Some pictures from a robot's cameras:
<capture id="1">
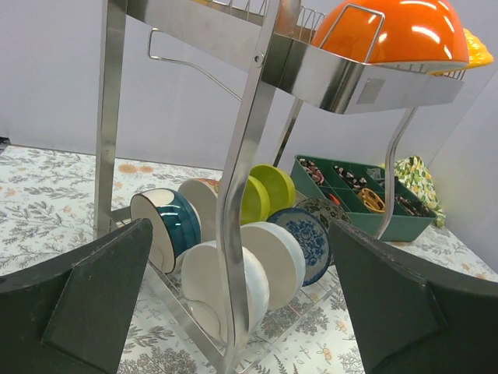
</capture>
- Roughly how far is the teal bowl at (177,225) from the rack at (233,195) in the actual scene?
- 165 mm
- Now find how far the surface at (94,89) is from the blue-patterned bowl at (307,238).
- 523 mm
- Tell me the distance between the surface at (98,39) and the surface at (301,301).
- 607 mm
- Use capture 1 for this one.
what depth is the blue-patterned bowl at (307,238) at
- 459 mm
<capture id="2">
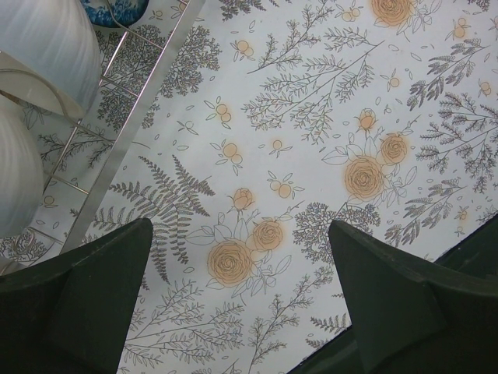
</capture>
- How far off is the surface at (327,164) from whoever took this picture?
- 281 mm
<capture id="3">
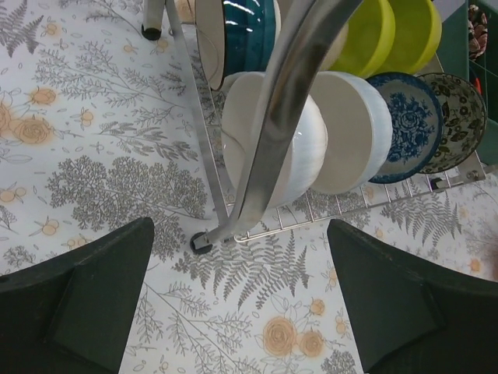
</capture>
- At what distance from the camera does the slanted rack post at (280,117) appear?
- 135 mm
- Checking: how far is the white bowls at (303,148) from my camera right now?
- 222 mm
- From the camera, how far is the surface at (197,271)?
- 316 mm
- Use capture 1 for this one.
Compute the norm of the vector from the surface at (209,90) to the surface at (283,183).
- 303 mm
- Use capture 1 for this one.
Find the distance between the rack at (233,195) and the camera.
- 225 mm
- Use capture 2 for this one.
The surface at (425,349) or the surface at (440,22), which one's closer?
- the surface at (425,349)
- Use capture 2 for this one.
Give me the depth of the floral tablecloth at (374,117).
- 288 mm
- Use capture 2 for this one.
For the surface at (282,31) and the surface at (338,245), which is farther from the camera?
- the surface at (282,31)
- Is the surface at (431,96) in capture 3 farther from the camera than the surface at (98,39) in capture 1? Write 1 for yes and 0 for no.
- 0
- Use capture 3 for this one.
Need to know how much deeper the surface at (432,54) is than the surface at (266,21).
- 100 mm
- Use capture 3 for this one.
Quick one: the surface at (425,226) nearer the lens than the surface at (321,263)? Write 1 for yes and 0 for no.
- 0
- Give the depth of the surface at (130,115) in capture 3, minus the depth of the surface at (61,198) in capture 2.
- 82 mm
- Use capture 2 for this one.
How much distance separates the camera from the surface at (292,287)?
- 276 mm
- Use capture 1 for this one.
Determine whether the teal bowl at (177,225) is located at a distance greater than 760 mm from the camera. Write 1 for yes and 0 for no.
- 0
